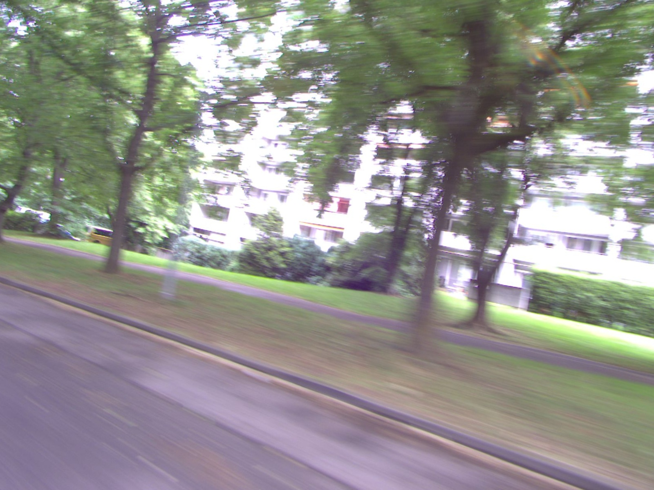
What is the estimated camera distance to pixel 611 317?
1984 centimetres

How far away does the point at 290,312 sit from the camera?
9892 millimetres

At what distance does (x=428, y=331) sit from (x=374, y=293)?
14.6m

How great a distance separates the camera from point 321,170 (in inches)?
723

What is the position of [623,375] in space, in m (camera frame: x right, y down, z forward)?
(6.33, 2.68, 8.15)

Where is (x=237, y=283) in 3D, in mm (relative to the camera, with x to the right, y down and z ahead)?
(-3657, 1541, 16896)

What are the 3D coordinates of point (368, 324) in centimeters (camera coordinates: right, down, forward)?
(111, 204, 1058)

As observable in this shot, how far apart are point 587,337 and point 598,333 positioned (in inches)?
140

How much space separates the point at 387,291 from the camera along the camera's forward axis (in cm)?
2099

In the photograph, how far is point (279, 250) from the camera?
27.6m

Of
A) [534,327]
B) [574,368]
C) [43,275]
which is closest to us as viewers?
[574,368]

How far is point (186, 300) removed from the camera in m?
9.36

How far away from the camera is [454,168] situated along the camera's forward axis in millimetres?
6180

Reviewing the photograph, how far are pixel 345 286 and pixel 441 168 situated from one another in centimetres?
1664

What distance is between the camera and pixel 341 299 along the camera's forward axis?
16.2 meters

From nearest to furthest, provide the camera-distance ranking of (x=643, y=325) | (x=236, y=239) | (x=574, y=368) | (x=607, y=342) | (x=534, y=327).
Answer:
(x=574, y=368) → (x=607, y=342) → (x=534, y=327) → (x=643, y=325) → (x=236, y=239)

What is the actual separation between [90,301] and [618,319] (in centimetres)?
2251

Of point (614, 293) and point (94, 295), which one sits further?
point (614, 293)

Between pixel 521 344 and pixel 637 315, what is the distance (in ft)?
41.8

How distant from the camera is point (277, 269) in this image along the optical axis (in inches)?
1086

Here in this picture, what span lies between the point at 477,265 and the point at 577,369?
5311 millimetres

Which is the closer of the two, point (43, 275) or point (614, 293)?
point (43, 275)

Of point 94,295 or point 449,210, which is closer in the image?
point 449,210
